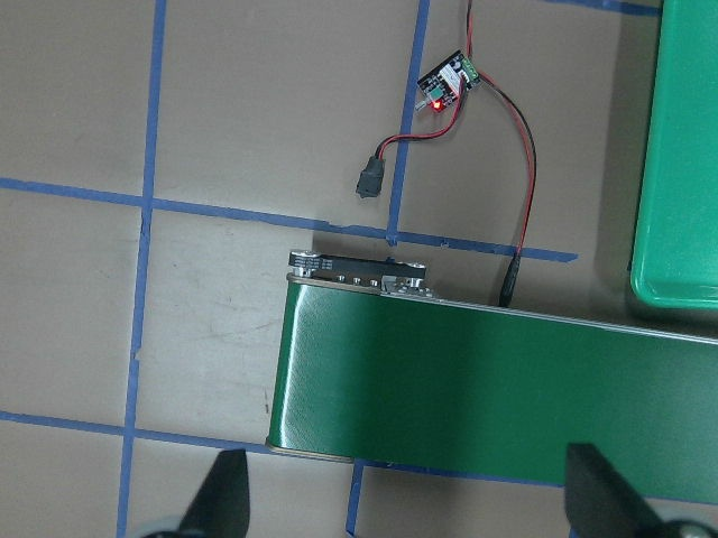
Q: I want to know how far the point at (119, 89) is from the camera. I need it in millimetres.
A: 490 millimetres
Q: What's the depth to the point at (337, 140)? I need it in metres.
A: 0.498 metres
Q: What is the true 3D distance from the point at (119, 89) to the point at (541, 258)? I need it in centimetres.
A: 43.7 centimetres
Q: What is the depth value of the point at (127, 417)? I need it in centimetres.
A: 53.6 centimetres
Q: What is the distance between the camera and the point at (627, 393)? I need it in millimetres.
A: 459 millimetres
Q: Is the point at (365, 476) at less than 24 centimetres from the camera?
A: No
